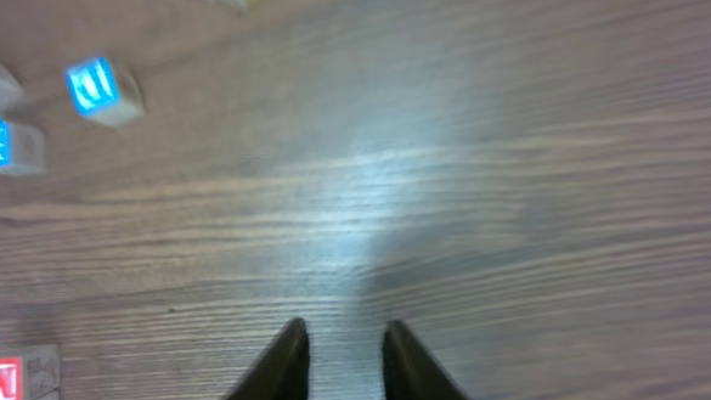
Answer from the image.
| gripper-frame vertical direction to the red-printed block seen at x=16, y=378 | Down. |
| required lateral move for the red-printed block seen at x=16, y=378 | Left. |
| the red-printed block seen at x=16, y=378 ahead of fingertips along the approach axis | 10 cm. |
